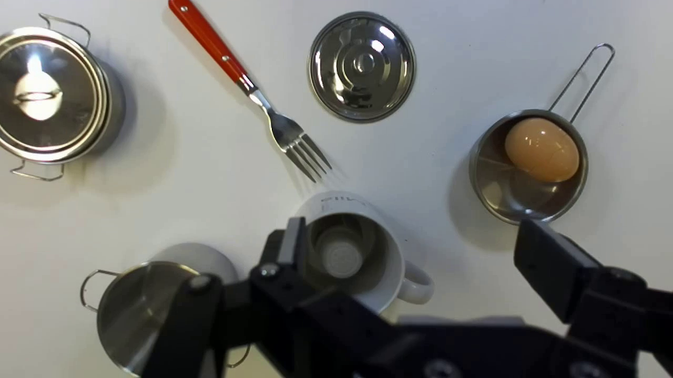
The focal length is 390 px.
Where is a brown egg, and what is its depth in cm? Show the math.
Location: (544, 149)
Endpoints: (511, 129), (576, 172)
Span in pixels = √((576 - 511)² + (172 - 129)²) = 78 px
Actual span ≈ 6.1 cm
Depth = focal length · actual span / span in pixels = 390 · 6.1 / 78 = 30.5 cm
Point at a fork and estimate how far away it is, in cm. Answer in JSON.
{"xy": [245, 83], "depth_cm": 32.5}
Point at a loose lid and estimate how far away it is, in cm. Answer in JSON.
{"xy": [363, 66], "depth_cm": 32.9}
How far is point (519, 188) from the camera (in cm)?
33.9
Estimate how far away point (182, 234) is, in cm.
34.7
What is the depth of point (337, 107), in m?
0.33
